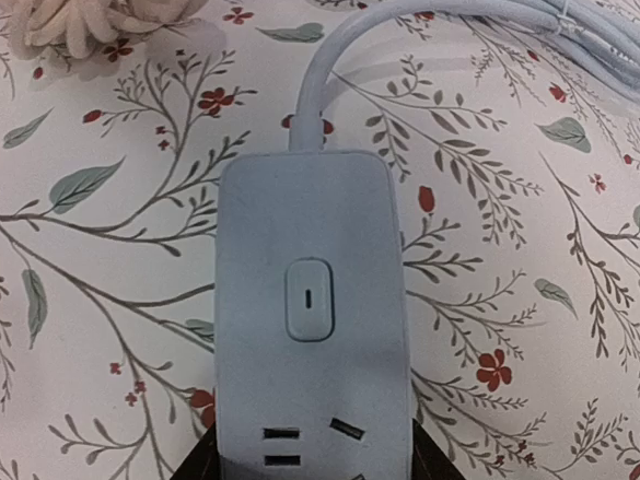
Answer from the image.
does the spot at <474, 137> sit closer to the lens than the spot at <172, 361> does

No.

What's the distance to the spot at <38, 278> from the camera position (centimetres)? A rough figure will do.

10

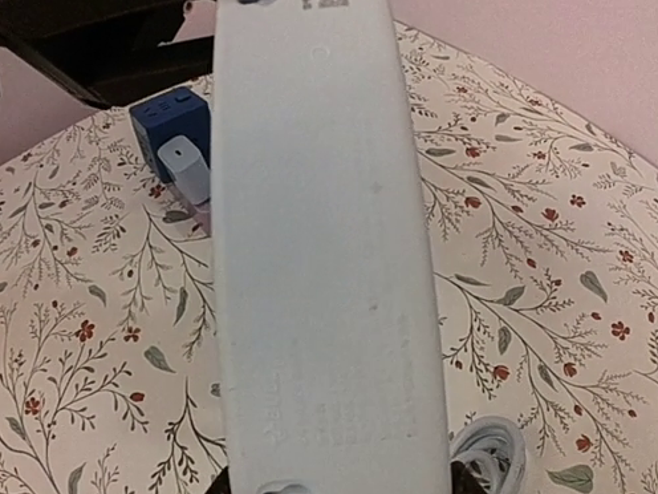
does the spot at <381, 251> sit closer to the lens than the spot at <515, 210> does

Yes.

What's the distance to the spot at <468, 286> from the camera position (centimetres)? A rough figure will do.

34

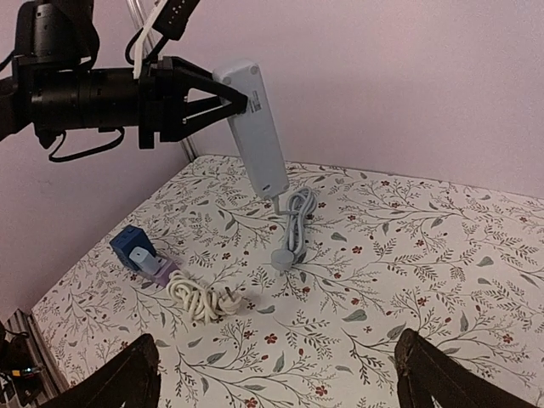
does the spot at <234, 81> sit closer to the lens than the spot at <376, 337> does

Yes.

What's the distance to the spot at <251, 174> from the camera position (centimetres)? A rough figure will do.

32

